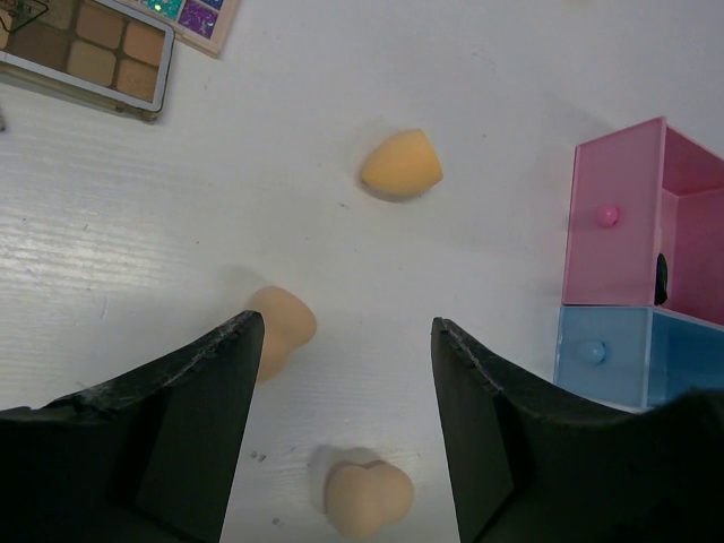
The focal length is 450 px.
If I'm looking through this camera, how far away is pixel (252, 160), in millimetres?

Around 261mm.

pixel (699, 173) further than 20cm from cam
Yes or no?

Yes.

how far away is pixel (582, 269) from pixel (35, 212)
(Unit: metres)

Around 0.382m.

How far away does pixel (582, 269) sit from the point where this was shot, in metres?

Around 0.376m.

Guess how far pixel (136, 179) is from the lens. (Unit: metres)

Around 0.231m.

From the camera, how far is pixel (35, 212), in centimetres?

Around 20.9cm.

